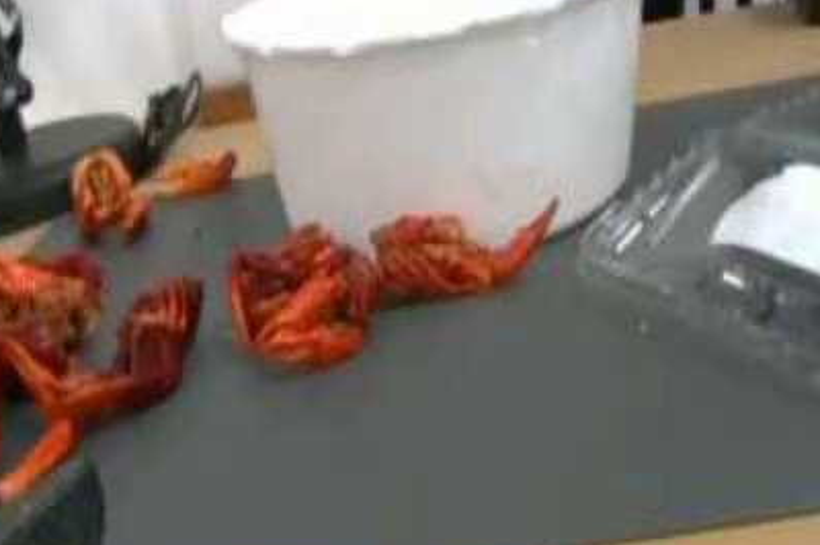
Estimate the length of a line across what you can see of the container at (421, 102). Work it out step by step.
Real size ≈ 18.1 cm
Edge pixels: (266, 133), (637, 61)
Apparent size = √((637 - 266)² + (133 - 61)²) = 378 px
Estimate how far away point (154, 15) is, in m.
0.846
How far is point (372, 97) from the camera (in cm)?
44.0
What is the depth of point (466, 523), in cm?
31.4
